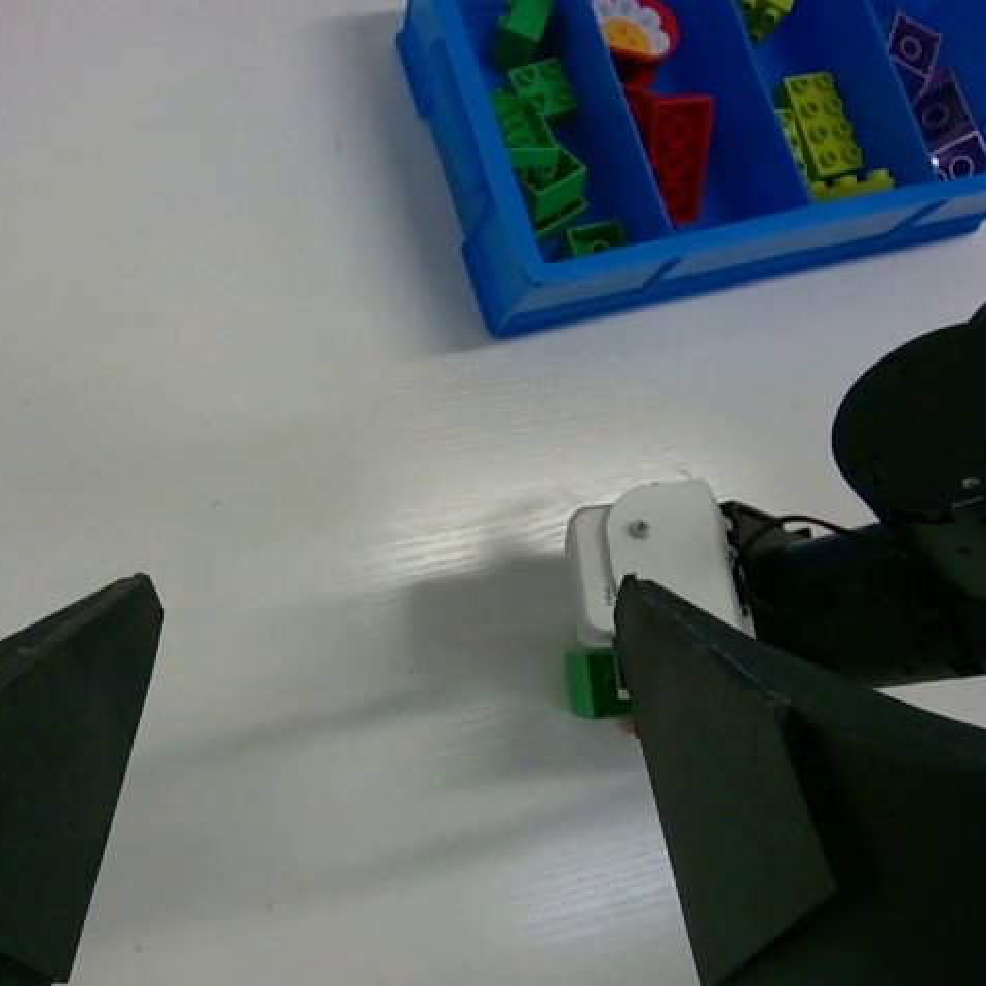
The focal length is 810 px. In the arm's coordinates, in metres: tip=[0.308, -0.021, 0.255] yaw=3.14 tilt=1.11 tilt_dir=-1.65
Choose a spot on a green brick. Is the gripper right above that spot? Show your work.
Green brick: at (543, 83)
Going straight down, the gripper lands at: (325, 651)
Offset right in the picture ≈ 0.112 m
Offset up in the picture ≈ 0.304 m
Picture right, in the arm's axes = (cos(yaw), sin(yaw)) = (cos(3.14), sin(3.14)) = (-1.000, 0.002)
Picture up, in the arm's axes = (-sin(yaw), cos(yaw)) = (-0.002, -1.000)
Move = offset right × picture right + offset up × picture up = 0.112 × (-1.000, 0.002) + 0.304 × (-0.002, -1.000) = (-0.113, -0.304) m
Goal = tip + move = (0.308, -0.021) + (-0.113, -0.304) = (0.195, -0.325) m
Distance to move = √((-0.113)² + (-0.304)²) = 0.324 m
Lined up (within 0.02 m)? 0.324 ≥ 0.02, so no
